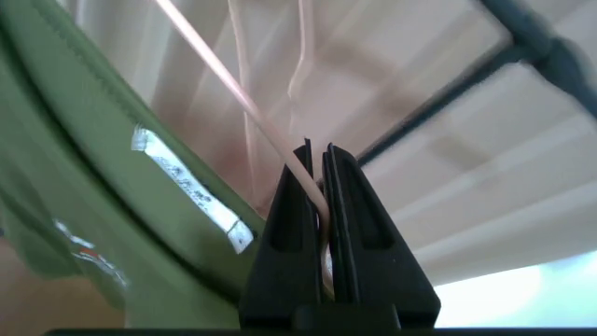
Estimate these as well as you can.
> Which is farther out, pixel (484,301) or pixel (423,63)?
pixel (484,301)
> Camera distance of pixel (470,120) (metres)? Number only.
0.634
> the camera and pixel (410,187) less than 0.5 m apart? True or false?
false
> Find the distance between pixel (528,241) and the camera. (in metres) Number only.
0.754
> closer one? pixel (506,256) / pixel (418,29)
pixel (418,29)
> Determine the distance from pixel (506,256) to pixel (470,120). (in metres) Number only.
0.432
